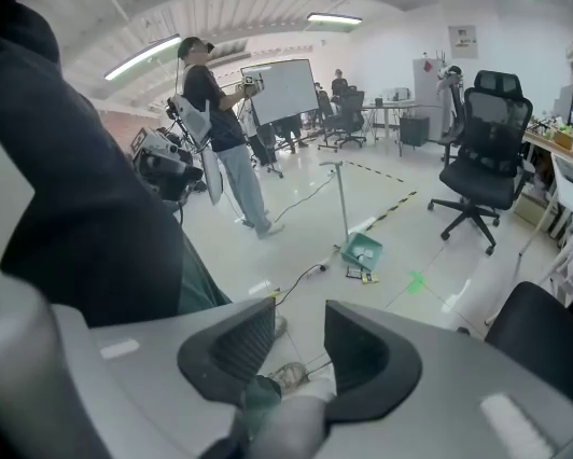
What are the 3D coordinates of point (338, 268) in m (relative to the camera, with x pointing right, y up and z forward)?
(0.355, -0.272, 1.060)

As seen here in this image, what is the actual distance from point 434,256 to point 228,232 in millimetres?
1932

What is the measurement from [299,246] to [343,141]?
9.224ft

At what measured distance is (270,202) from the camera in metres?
2.065

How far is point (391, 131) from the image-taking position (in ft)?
10.137

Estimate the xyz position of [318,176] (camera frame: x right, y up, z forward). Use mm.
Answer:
(455, 773, 2242)

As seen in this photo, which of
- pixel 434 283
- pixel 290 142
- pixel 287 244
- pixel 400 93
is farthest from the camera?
pixel 290 142

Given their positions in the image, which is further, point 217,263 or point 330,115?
point 330,115

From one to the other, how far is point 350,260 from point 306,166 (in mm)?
2083

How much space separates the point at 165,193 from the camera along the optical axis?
321mm

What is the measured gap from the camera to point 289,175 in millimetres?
2575

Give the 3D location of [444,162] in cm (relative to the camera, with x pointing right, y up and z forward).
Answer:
(222.4, 95.1, 159.3)

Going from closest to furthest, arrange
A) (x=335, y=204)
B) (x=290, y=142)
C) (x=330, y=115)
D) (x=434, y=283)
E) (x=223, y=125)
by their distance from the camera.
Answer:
(x=434, y=283), (x=223, y=125), (x=335, y=204), (x=330, y=115), (x=290, y=142)

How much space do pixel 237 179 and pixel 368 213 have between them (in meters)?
1.172

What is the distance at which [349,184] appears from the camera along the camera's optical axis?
5.972 feet

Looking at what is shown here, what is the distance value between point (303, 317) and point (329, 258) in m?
0.458

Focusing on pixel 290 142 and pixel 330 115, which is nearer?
pixel 330 115

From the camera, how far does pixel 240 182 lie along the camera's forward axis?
4.104 feet

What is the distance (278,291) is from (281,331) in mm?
281

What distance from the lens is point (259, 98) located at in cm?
204.7

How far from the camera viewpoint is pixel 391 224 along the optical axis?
117.5 cm

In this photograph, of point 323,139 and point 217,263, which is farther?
point 323,139

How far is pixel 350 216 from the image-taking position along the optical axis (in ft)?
4.622
